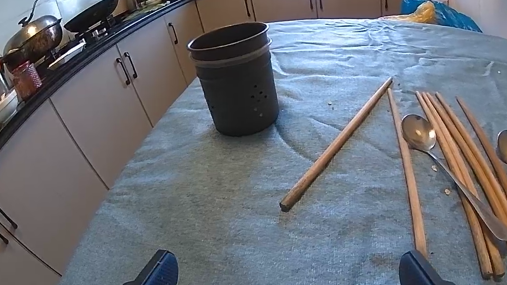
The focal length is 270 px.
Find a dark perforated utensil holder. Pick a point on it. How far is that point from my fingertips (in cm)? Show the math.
Where the fingertips would meet: pixel (288, 245), depth ≈ 13.1 cm
Dark perforated utensil holder: pixel (235, 79), depth ≈ 23.5 cm
Ahead = object depth - fingertip depth = 23.5 - 13.1 = 10.4 cm
Right of the fingertips ≈ -4.9 cm
Down from the fingertips ≈ -12.2 cm
Straight-line distance = sqrt(ahead^2 + right^2 + down^2) = sqrt(10.4^2 + (-4.9)^2 + (-12.2)^2) = 16.8 cm
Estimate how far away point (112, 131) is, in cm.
89.9
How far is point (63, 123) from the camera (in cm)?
65.4
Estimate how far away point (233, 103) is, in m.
0.25
